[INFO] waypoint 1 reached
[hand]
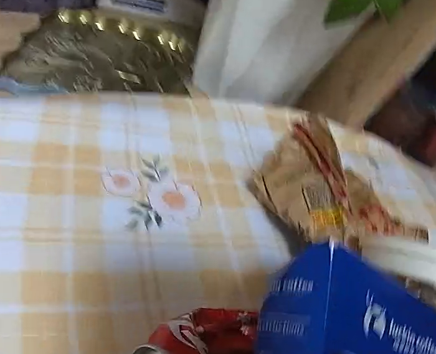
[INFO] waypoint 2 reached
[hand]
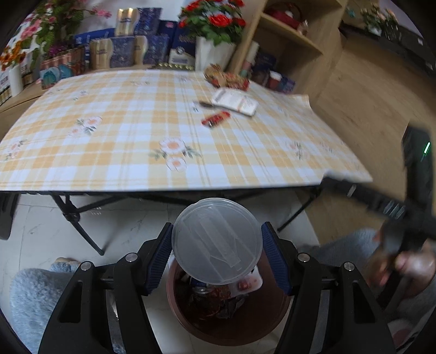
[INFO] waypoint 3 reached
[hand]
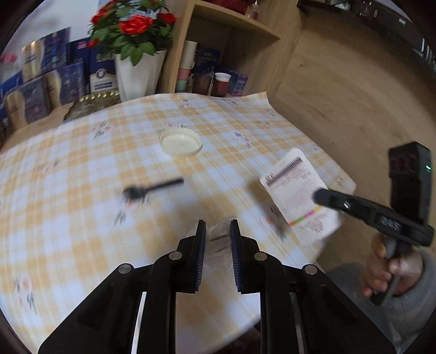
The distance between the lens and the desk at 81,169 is 23.2 cm.
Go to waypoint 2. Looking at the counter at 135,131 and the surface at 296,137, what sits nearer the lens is the counter at 135,131.
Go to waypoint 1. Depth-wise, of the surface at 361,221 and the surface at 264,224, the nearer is the surface at 361,221.
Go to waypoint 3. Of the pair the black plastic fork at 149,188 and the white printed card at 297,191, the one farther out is the black plastic fork.
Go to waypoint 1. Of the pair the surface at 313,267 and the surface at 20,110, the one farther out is the surface at 20,110.
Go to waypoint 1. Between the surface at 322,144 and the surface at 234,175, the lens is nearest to the surface at 322,144.
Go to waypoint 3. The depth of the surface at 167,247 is 19.8 cm.
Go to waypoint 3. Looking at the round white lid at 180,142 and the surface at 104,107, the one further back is the surface at 104,107.
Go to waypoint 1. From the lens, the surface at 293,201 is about 24.5 cm away.
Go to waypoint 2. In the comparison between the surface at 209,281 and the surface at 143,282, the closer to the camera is the surface at 143,282.
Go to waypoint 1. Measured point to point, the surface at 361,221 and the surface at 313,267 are 13.0 cm apart.
